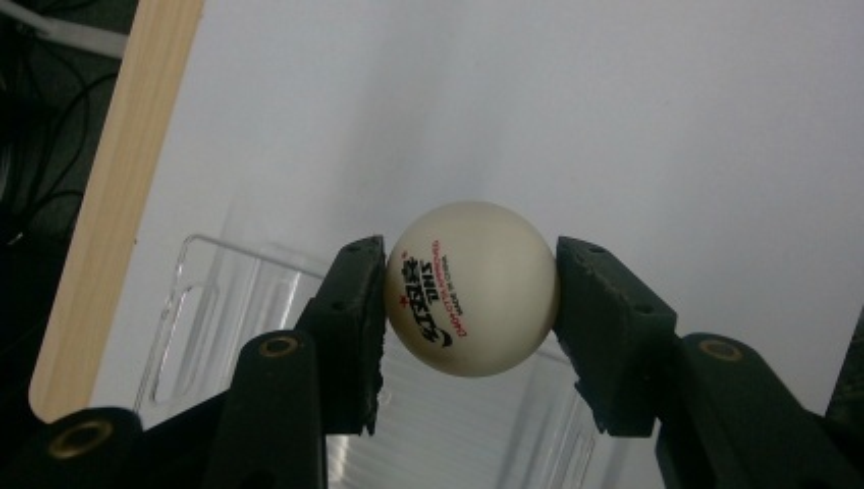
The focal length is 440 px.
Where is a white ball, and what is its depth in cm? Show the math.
Location: (471, 276)
Edge pixels: (386, 289), (557, 289)
Size in the image = 557 - 386 = 171 px
True size ≈ 3.4 cm
Depth = focal length * true size / size in the image = 440 * 3.4 / 171 = 8.7 cm
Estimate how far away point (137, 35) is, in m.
0.418
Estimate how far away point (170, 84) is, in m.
0.405
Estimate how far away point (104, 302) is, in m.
0.420
